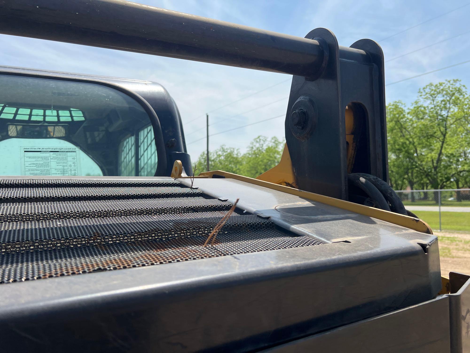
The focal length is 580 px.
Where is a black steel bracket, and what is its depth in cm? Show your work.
Position in the image: (330, 117)
Edge pixels: (322, 193), (351, 45)
Span in pixels = sqrt((351 - 322)^2 + (193 - 45)^2) = 151 px
Physical span ≈ 40.0 cm
Distance from the camera = focal length * physical span / span in pixels = 580 * 40.0 / 151 = 153.6 cm
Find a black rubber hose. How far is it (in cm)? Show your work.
Position in the image: (385, 193)
Edge pixels: (354, 172), (406, 213)
Span in pixels = sqrt((406 - 354)^2 + (213 - 172)^2) = 66 px
Physical span ≈ 16.2 cm
Distance from the camera = focal length * physical span / span in pixels = 580 * 16.2 / 66 = 142.4 cm
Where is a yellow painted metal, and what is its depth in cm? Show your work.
Position in the image: (336, 202)
Edge pixels: (200, 174), (432, 230)
Span in pixels = sqrt((432 - 200)^2 + (230 - 174)^2) = 239 px
Physical span ≈ 53.4 cm
Distance from the camera = focal length * physical span / span in pixels = 580 * 53.4 / 239 = 129.6 cm
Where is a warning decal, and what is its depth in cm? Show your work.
Position in the image: (50, 161)
Edge pixels: (21, 160), (79, 161)
Span in pixels = sqrt((79 - 21)^2 + (161 - 160)^2) = 58 px
Physical span ≈ 18.8 cm
Distance from the camera = focal length * physical span / span in pixels = 580 * 18.8 / 58 = 188.0 cm
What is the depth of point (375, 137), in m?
1.556
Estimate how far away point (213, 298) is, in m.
0.894
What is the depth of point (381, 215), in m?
1.253
